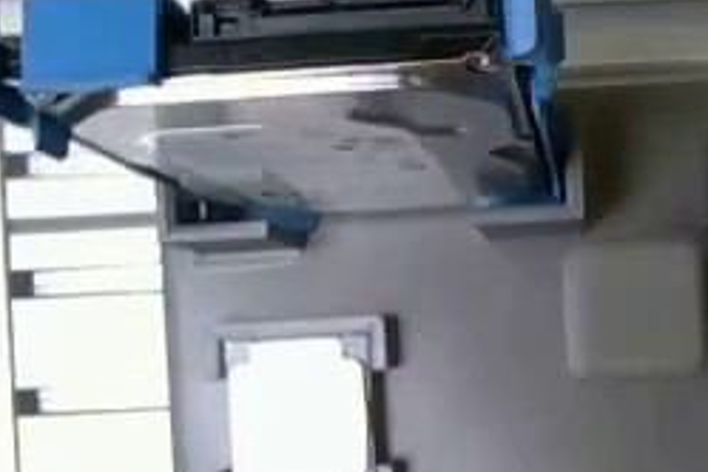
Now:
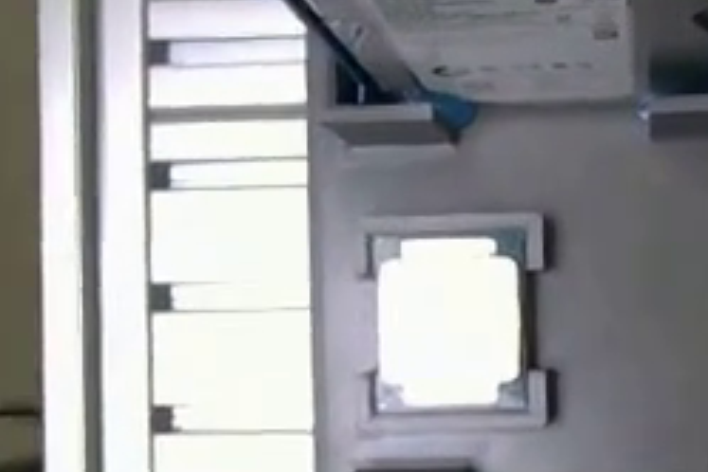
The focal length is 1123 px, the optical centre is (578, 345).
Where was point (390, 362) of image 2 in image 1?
[241, 464]
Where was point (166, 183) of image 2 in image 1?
[28, 291]
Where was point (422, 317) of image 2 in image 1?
[271, 418]
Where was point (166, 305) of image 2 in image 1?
[32, 409]
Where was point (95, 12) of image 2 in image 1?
out of view
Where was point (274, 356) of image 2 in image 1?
[137, 455]
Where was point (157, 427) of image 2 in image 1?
out of view
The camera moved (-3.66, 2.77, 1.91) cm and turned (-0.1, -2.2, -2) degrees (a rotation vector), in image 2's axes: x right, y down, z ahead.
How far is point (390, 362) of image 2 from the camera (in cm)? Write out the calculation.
Match in image 1: (241, 464)
Lens distortion: small
Corrected for the turn = (241, 464) rotated by (0.1, 2.2, 2) degrees = (284, 450)
Parallax in x = 284 − 390 = -106 px
Pixels from centre = 284 − 578 = -294 px
Depth = (focal length × move right − pixels from centre × move ahead) / parallax = (1123 × (-3.66) − (-294) × 1.91) / (-106) = (-4110.18 − (-561.54)) / (-106) = -3548.64 / (-106) = 33.5 cm
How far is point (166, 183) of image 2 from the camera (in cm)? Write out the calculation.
Match in image 1: (28, 291)
Lens distortion: small
Corrected for the turn = (28, 291) rotated by (0.1, 2.2, 2) degrees = (83, 272)
Parallax in y = 272 − 183 = 89 px
Pixels from centre = 272 − 345 = -73 px
Depth = (focal length × move down − pixels from centre × move ahead) / parallax = (1123 × 2.77 − (-73) × 1.91) / 89 = (3110.71 − (-139.43)) / 89 = 3250.14 / 89 = 36.5 cm
